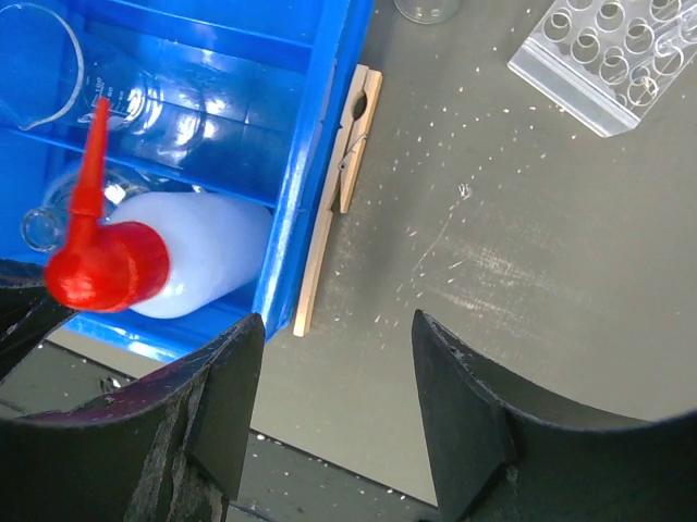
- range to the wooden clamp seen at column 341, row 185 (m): 0.27
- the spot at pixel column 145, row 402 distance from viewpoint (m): 0.07
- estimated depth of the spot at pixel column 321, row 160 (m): 0.25
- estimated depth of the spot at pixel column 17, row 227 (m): 0.28
